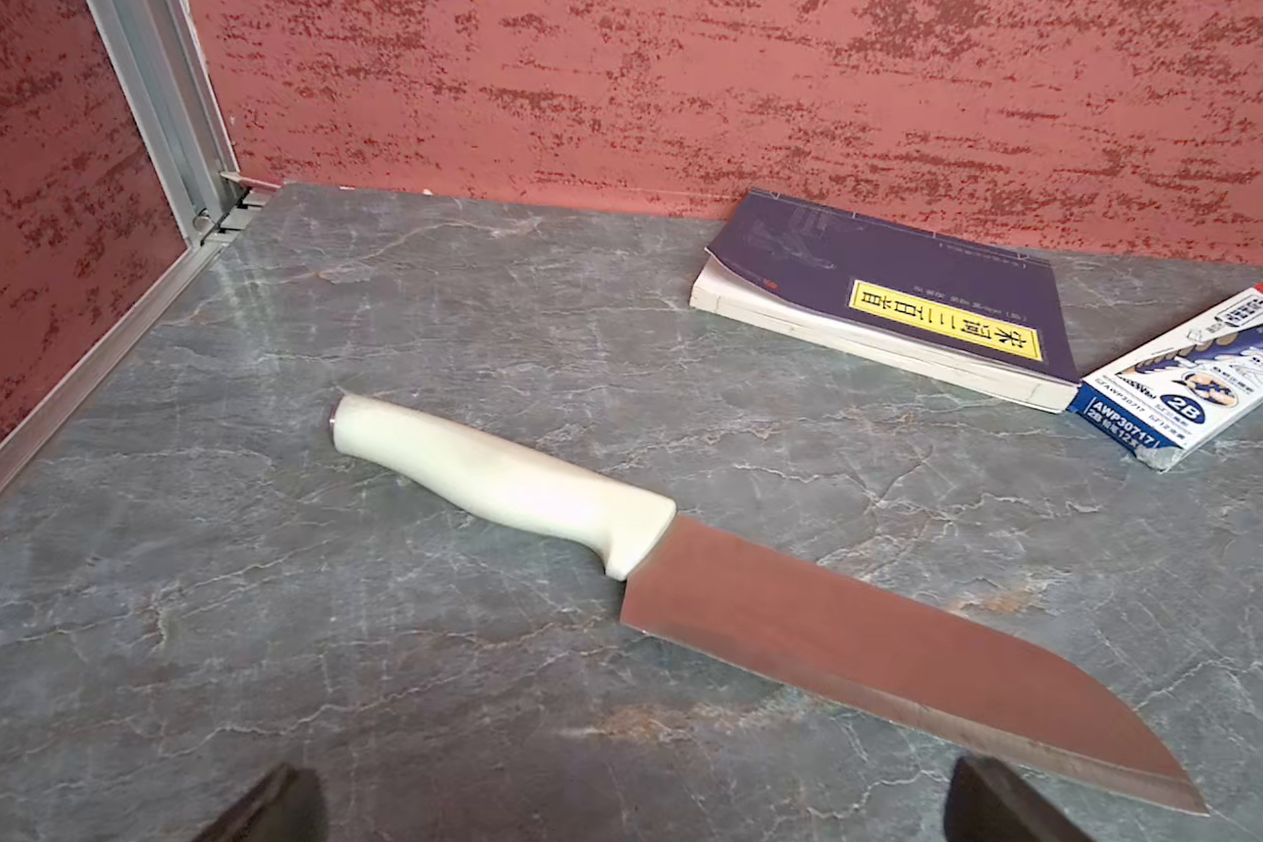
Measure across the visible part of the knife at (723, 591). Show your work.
Actual span ~ 29.6 cm
Edges: (333, 435), (1189, 779)
Span in the image = sqrt((1189 - 333)**2 + (779 - 435)**2) = 923 px
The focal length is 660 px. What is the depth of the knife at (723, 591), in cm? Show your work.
Distance from the camera = focal length * actual span / span in the image = 660 * 29.6 / 923 = 21.2 cm
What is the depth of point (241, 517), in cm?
23.8
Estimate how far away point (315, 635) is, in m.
0.209
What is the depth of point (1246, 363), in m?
0.319
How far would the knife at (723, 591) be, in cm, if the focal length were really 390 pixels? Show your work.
Distance from the camera = focal length * actual span / span in the image = 390 * 29.6 / 923 = 12.5 cm
